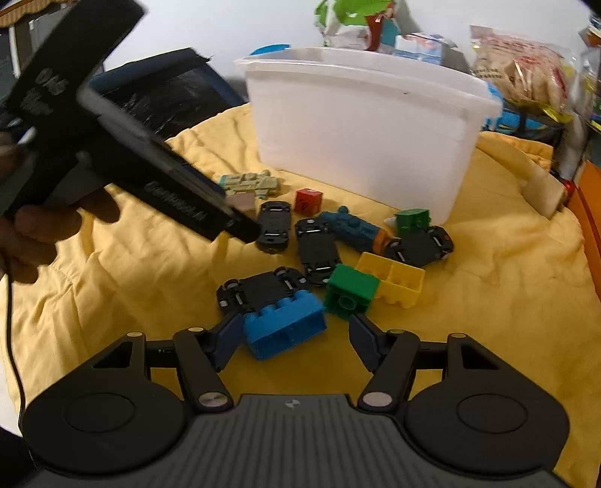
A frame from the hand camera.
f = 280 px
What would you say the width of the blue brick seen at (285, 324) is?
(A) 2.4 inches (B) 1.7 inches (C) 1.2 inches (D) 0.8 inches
(C)
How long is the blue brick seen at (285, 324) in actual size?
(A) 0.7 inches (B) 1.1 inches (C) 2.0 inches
(C)
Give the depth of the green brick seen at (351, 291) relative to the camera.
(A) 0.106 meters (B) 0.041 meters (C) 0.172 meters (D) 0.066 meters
(C)
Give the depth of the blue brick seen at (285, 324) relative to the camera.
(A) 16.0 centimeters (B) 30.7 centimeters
(A)
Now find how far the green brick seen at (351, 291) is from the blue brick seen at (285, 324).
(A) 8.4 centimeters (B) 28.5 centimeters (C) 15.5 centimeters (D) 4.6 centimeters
(D)
